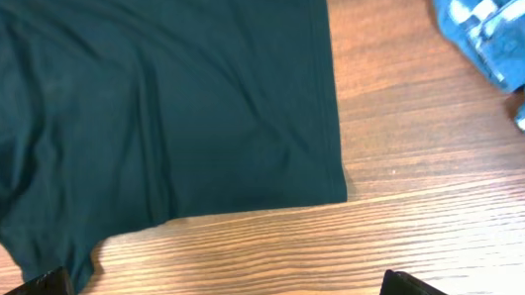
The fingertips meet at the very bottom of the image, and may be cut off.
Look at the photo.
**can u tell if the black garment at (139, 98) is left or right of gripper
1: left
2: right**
1

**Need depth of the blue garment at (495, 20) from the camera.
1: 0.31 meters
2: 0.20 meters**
1

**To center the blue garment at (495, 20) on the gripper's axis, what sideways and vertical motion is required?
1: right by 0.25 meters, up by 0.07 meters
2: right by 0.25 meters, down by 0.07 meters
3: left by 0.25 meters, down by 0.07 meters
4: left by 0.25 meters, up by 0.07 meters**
1

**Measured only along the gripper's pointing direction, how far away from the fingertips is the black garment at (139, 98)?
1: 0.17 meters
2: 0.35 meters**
2

